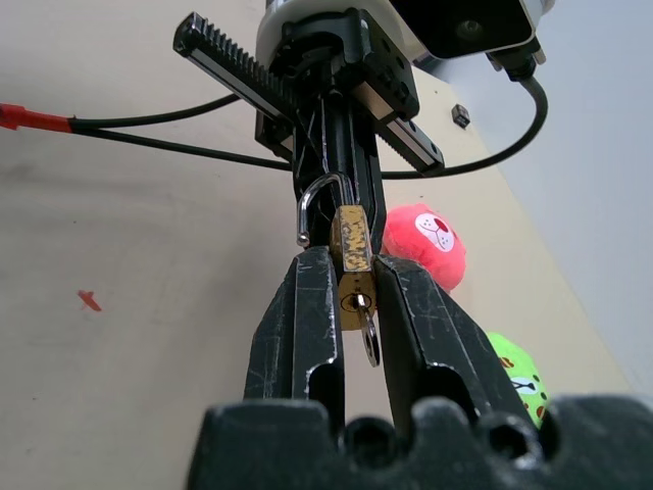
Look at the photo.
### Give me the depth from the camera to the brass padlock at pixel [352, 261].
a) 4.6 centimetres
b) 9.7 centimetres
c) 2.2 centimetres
b)

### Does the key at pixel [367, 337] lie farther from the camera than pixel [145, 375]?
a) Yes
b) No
b)

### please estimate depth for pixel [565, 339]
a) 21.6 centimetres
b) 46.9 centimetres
b)

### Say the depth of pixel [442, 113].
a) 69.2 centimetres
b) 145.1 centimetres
a)

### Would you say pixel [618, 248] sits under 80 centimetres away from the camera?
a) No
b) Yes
b)

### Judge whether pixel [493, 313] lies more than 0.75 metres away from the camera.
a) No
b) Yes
a)

